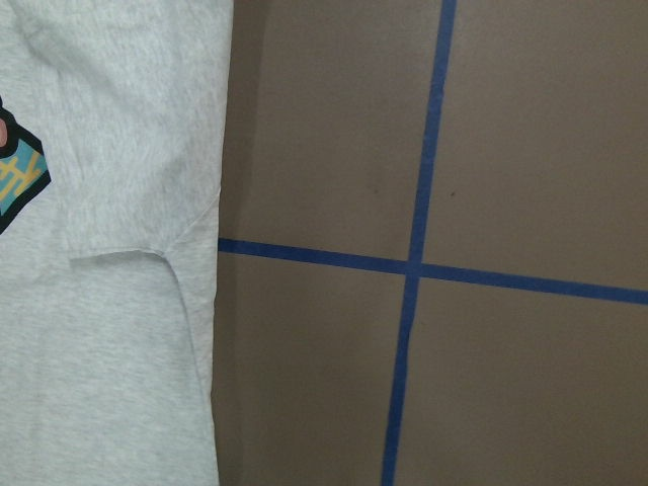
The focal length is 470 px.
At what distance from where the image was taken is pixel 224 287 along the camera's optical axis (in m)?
0.340

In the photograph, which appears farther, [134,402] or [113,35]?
[134,402]

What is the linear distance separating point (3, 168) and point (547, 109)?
0.392 meters

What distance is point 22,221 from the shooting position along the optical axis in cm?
34.2

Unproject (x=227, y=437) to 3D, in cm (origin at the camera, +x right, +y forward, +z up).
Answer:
(-7.1, 34.1, -14.3)

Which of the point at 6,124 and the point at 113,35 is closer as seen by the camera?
the point at 113,35

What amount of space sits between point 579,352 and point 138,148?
34.2 centimetres

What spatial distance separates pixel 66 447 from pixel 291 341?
0.601ft

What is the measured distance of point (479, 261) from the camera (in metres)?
0.331

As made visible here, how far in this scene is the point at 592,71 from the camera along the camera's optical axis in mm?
325

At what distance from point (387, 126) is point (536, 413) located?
0.754 feet

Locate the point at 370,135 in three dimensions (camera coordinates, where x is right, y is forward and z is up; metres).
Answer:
(0.032, 0.333, 0.076)

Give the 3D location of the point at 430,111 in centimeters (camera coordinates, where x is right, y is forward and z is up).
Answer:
(7.5, 33.1, 9.2)

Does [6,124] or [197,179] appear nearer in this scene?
[197,179]

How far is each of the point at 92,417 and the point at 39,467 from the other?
0.055 m

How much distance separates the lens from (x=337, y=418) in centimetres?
33.8

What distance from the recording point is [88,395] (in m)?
0.342

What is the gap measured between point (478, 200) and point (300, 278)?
0.453 ft

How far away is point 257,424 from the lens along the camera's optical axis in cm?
34.0

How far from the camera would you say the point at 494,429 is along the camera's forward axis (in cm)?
33.3

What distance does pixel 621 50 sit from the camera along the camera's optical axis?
1.063 feet
